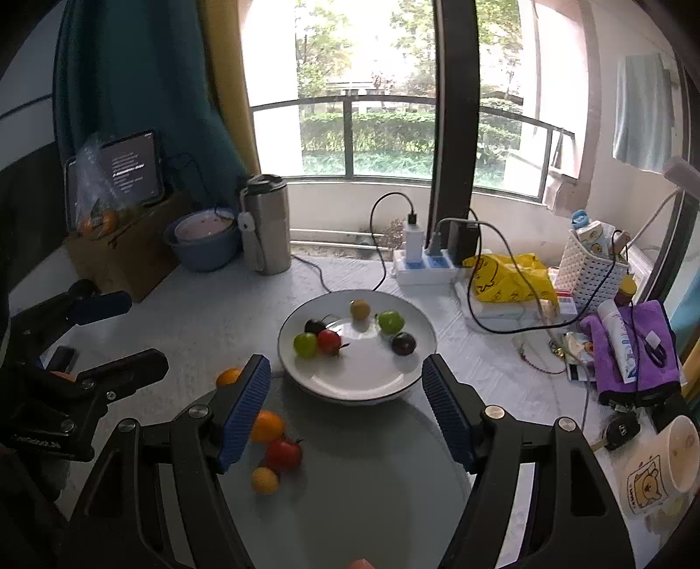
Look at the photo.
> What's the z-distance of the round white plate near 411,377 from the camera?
around 10.1 in
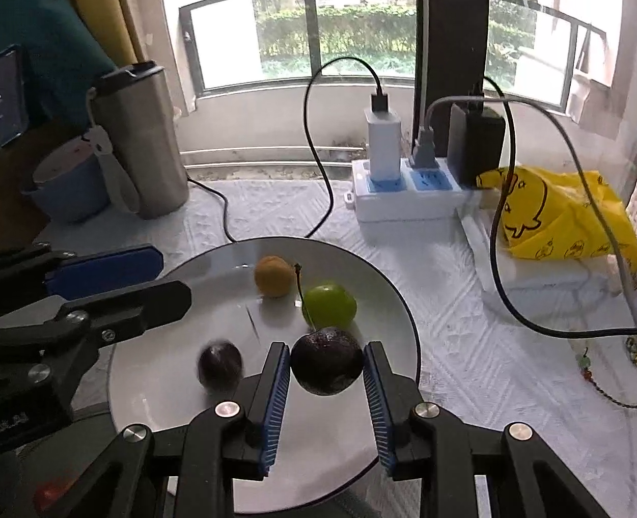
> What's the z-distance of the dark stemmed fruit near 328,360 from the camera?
around 4.3 in
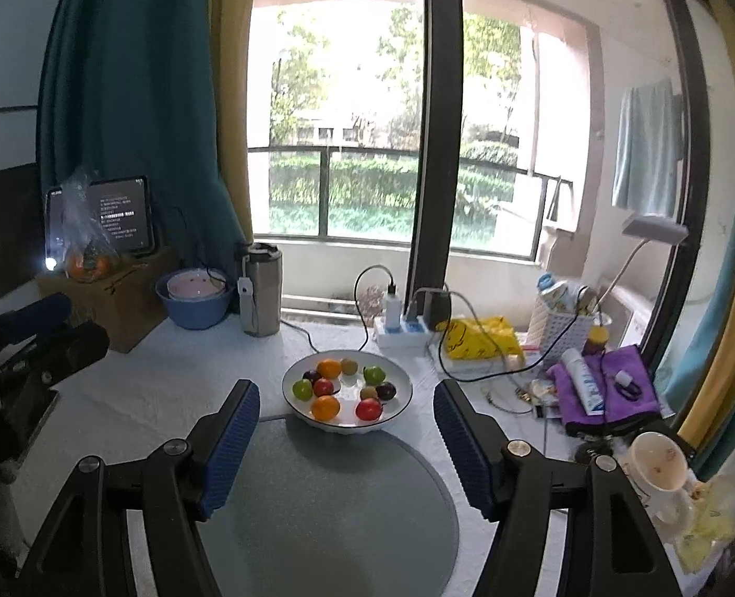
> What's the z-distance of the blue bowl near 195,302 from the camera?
around 20.0 in
